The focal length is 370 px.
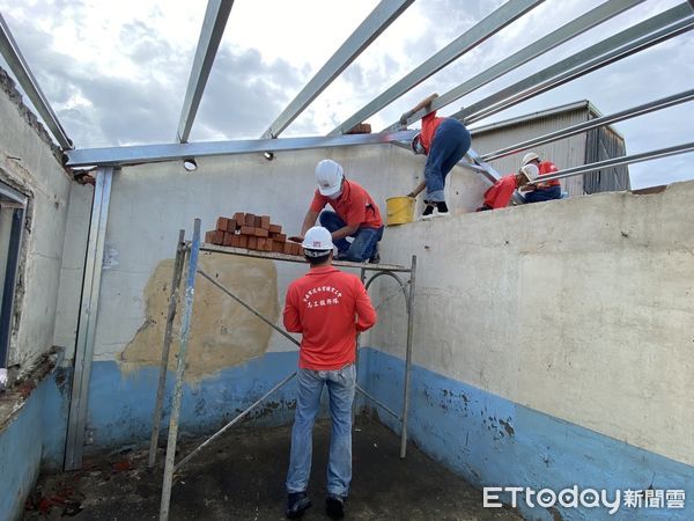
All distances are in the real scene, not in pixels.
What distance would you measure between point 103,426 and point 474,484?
3.04 m

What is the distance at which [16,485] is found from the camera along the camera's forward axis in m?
2.11

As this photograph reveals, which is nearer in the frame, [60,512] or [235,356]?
[60,512]

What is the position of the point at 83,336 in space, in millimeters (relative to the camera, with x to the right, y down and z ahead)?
(-2100, 605, 2930)

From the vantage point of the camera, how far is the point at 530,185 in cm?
445

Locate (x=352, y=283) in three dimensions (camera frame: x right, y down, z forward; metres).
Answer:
(0.04, 0.16, 2.53)

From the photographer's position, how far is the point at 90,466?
2910mm

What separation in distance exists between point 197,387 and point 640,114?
4424 mm

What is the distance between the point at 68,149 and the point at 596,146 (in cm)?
671

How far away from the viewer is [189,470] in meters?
2.90

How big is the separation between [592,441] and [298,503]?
1.87 meters

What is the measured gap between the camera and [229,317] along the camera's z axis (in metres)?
3.54

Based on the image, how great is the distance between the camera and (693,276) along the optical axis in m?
1.86

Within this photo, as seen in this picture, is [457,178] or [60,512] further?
[457,178]

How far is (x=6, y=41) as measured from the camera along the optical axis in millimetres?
1575

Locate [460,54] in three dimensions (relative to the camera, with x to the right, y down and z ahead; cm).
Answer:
(79, -142, 254)

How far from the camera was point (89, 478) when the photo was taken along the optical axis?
9.00 ft

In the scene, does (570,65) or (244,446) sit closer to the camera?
(570,65)

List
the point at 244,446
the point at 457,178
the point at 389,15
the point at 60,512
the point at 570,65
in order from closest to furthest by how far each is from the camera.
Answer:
the point at 389,15 < the point at 60,512 < the point at 570,65 < the point at 244,446 < the point at 457,178

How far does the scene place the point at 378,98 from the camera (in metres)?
3.32

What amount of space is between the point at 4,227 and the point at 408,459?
3388mm

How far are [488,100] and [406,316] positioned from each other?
2.23 meters

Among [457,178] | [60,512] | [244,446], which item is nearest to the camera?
[60,512]
